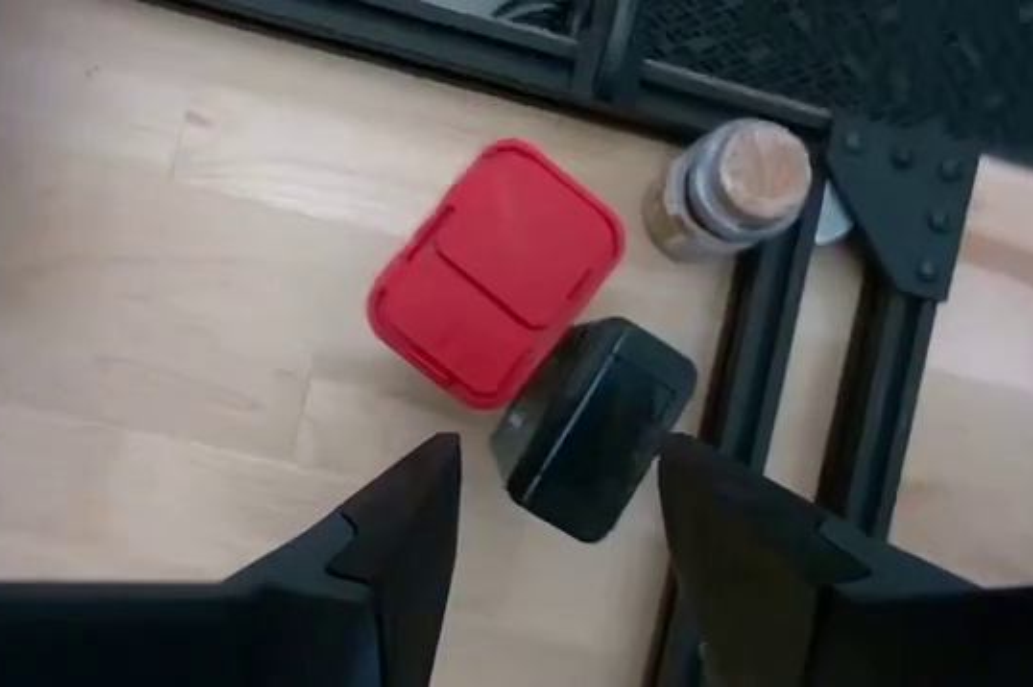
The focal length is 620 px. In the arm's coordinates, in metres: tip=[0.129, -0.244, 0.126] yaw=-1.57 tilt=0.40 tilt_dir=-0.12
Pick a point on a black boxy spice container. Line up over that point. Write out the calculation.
Black boxy spice container: at (598, 405)
Going straight down, the gripper lands at: (527, 425)
Error right in the picture ≈ 0.018 m
Error up in the picture ≈ 0.006 m
Picture right, in the arm's axes = (cos(yaw), sin(yaw)) = (cos(-1.57), sin(-1.57)) = (0.001, -1.000)
Picture up, in the arm's axes = (-sin(yaw), cos(yaw)) = (1.000, 0.001)
Move = error right × picture right + error up × picture up = 0.018 × (0.001, -1.000) + 0.006 × (1.000, 0.001) = (0.006, -0.018) m
Target = tip + move = (0.129, -0.244) + (0.006, -0.018) = (0.135, -0.262) m
Distance to move = √(0.006² + (-0.018)²) = 0.019 m
Lined up to begin with (within 0.02 m)? 0.019 < 0.02, so yes
